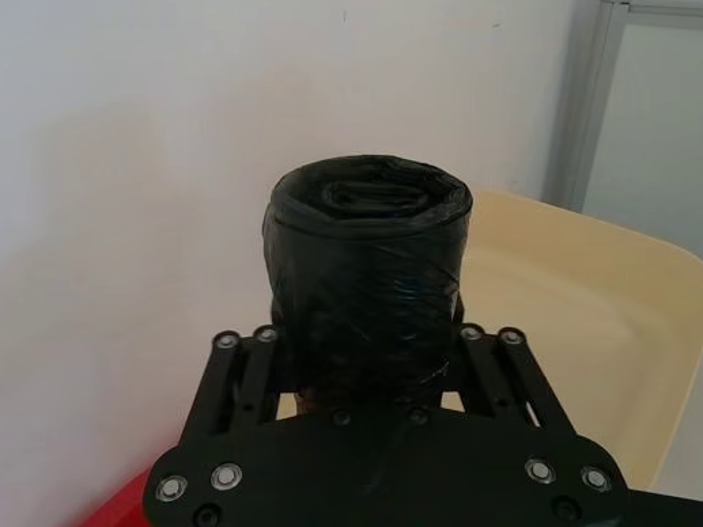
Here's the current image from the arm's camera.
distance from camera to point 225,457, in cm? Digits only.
11.0
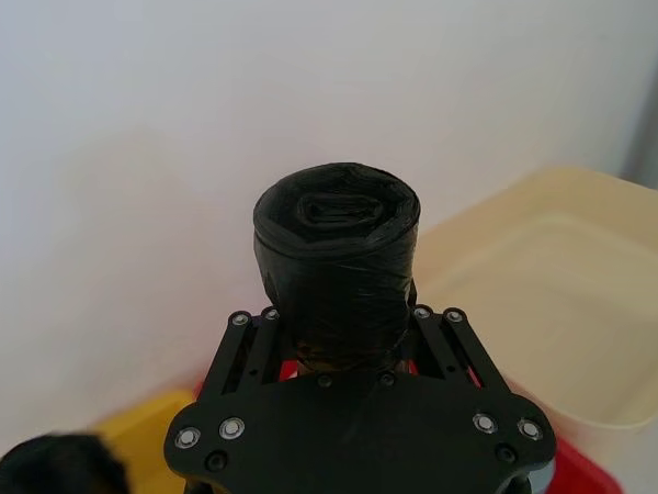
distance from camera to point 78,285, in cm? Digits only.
25.5
